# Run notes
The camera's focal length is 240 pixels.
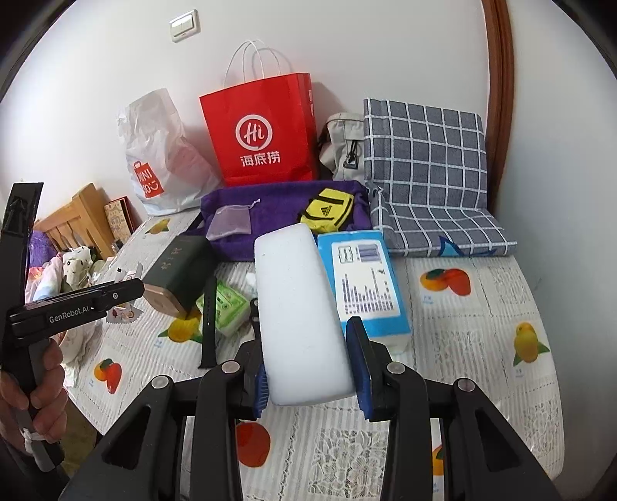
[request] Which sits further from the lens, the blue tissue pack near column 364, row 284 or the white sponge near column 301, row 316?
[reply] blue tissue pack
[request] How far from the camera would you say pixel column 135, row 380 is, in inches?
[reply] 9.3
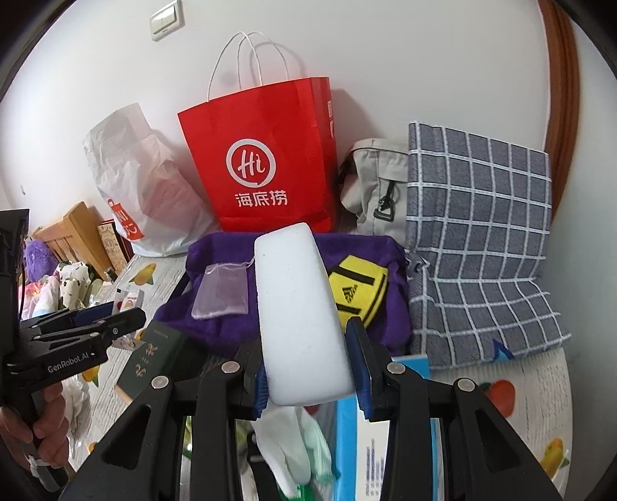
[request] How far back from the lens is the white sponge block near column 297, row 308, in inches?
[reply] 3.9
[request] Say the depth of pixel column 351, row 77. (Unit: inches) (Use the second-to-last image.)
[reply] 17.2
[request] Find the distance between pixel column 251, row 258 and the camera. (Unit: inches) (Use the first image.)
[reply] 14.8
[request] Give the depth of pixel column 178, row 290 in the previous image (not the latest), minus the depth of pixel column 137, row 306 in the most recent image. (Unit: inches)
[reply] 4.5
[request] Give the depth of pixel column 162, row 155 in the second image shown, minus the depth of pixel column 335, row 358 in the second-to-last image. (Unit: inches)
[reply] 10.5
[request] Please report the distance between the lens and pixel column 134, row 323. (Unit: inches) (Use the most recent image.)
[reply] 6.1
